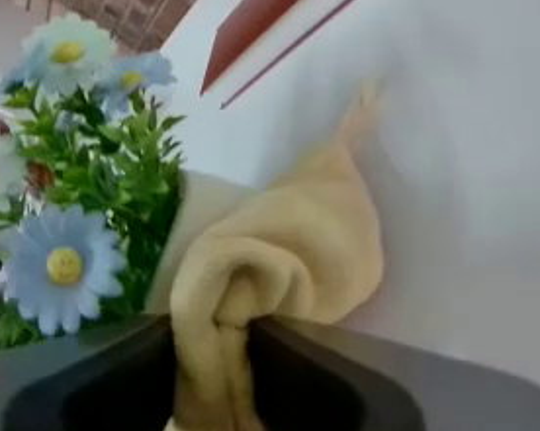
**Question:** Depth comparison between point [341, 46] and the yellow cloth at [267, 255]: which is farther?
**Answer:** The more distant is point [341, 46].

